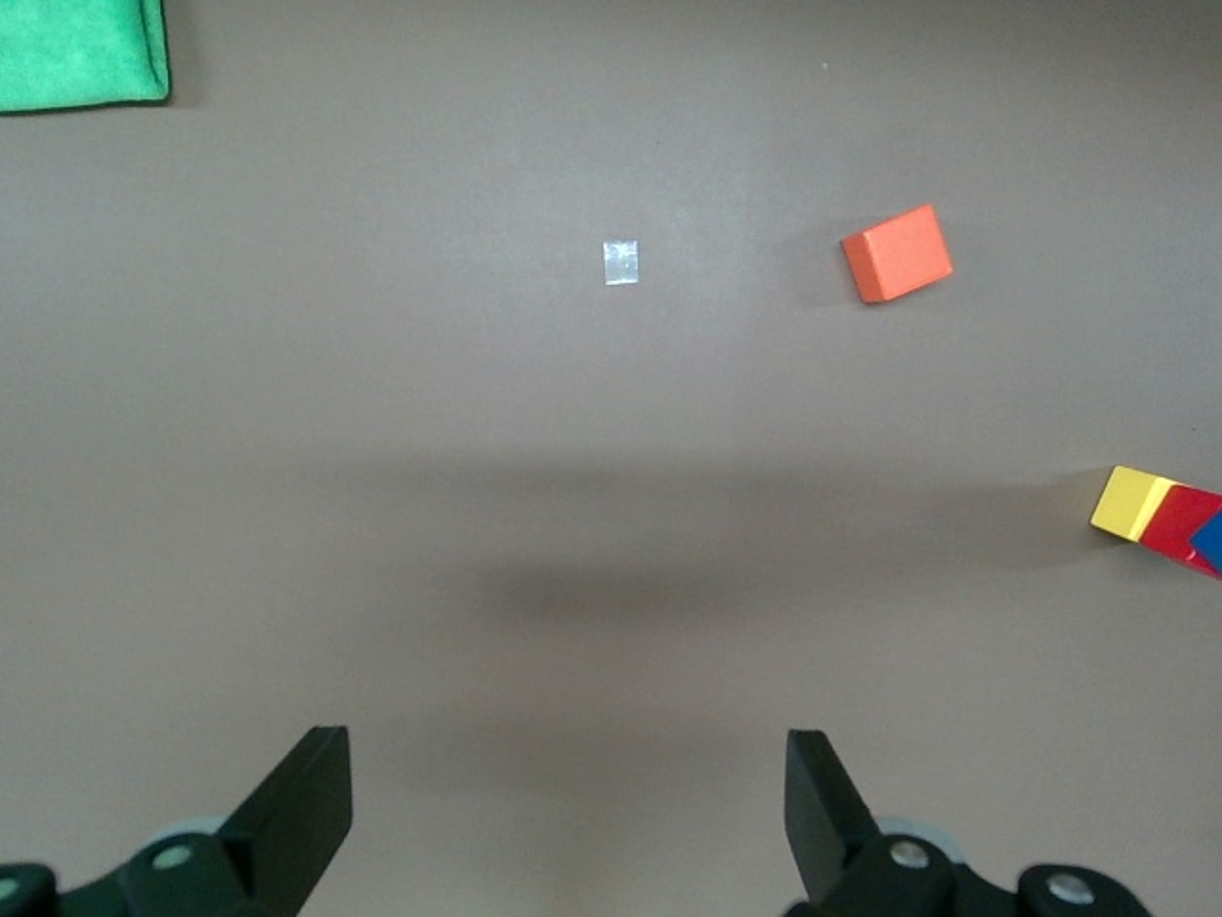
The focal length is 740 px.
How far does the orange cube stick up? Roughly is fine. around 48 mm
